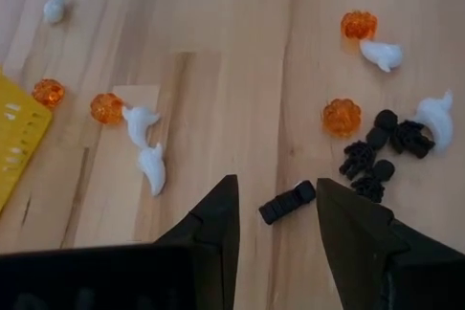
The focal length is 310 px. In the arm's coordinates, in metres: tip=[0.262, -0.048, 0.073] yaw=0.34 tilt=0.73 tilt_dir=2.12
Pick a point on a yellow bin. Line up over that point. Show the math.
Yellow bin: pixel (1, 132)
Spot straight below the gripper: (308, 220)
Gap right in the picture ~ -0.199 m
Gap up in the picture ~ 0.057 m
Picture right, in the arm's axes = (cos(yaw), sin(yaw)) = (cos(0.34), sin(0.34)) = (0.943, 0.333)
Picture up, in the arm's axes = (-sin(yaw), cos(yaw)) = (-0.333, 0.943)
Move = gap right * picture right + gap up * picture up = -0.199 * (0.943, 0.333) + 0.057 * (-0.333, 0.943) = (-0.207, -0.013) m
New position = tip + move = (0.262, -0.048) + (-0.207, -0.013) = (0.055, -0.061) m
Distance to move = sqrt((-0.207)**2 + (-0.013)**2) = 0.207 m
Lined up before moving (within 0.02 m)? 0.207 >= 0.02, so no
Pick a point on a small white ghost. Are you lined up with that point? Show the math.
Small white ghost: pixel (382, 53)
Spot straight below the gripper: (308, 220)
Gap right in the picture ~ 0.051 m
Gap up in the picture ~ 0.096 m
Picture right, in the arm's axes = (cos(yaw), sin(yaw)) = (cos(0.34), sin(0.34)) = (0.943, 0.333)
Picture up, in the arm's axes = (-sin(yaw), cos(yaw)) = (-0.333, 0.943)
Move = gap right * picture right + gap up * picture up = 0.051 * (0.943, 0.333) + 0.096 * (-0.333, 0.943) = (0.016, 0.108) m
New position = tip + move = (0.262, -0.048) + (0.016, 0.108) = (0.278, 0.060) m
Distance to move = sqrt(0.016**2 + 0.108**2) = 0.109 m
Lined up (within 0.02 m)? 0.109 >= 0.02, so no
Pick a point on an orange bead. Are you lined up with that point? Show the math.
Orange bead: pixel (342, 115)
Spot straight below the gripper: (308, 220)
Gap right in the picture ~ 0.024 m
Gap up in the picture ~ 0.058 m
Picture right, in the arm's axes = (cos(yaw), sin(yaw)) = (cos(0.34), sin(0.34)) = (0.943, 0.333)
Picture up, in the arm's axes = (-sin(yaw), cos(yaw)) = (-0.333, 0.943)
Move = gap right * picture right + gap up * picture up = 0.024 * (0.943, 0.333) + 0.058 * (-0.333, 0.943) = (0.003, 0.063) m
New position = tip + move = (0.262, -0.048) + (0.003, 0.063) = (0.265, 0.015) m
Distance to move = sqrt(0.003**2 + 0.063**2) = 0.063 m
Lined up (within 0.02 m)? 0.063 >= 0.02, so no
